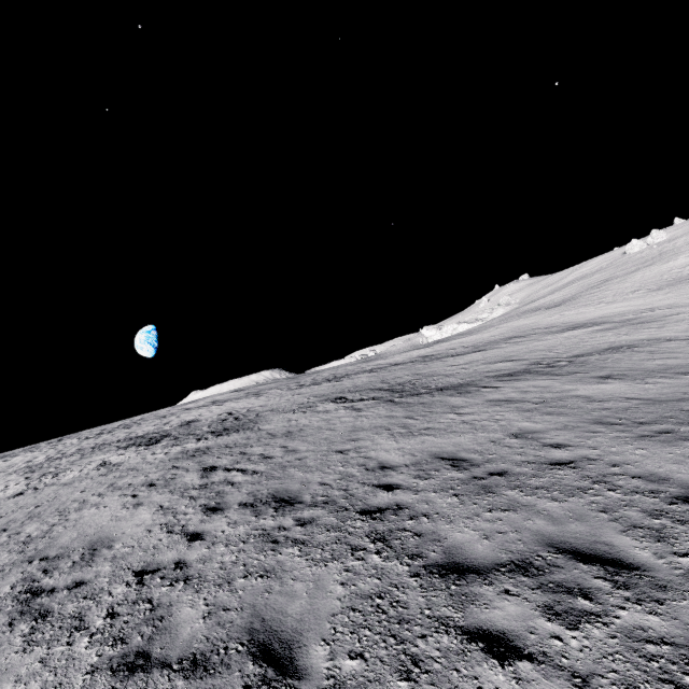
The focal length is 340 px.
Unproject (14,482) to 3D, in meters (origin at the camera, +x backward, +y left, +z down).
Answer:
(-20.48, 19.62, 8.23)

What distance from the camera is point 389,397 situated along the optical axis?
1820 cm

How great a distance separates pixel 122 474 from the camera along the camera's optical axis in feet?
46.1

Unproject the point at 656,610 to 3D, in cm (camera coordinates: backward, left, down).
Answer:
(-356, -322, 275)

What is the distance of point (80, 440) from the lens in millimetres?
39781

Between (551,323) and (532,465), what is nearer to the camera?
(532,465)

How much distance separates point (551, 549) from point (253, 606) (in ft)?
13.6

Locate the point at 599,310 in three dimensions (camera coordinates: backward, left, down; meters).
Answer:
(-35.38, -26.14, -3.48)

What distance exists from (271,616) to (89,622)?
2.93m

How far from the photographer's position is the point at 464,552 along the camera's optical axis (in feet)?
16.4

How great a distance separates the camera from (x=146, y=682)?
386 centimetres

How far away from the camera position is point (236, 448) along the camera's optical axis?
14008 millimetres

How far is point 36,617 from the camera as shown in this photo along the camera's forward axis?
548cm

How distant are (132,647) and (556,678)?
4.87 m

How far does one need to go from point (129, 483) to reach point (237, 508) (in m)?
6.62

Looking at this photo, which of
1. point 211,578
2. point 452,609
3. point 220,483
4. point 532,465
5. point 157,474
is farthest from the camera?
point 157,474

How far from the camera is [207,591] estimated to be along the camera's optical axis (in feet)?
17.1

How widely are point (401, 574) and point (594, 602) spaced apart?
2.24 meters

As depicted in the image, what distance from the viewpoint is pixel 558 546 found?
4766mm

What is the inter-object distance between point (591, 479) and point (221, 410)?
28.9m

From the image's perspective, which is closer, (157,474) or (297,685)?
(297,685)

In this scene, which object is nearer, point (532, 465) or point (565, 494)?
point (565, 494)

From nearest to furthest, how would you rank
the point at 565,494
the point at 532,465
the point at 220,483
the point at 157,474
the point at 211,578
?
the point at 211,578, the point at 565,494, the point at 532,465, the point at 220,483, the point at 157,474
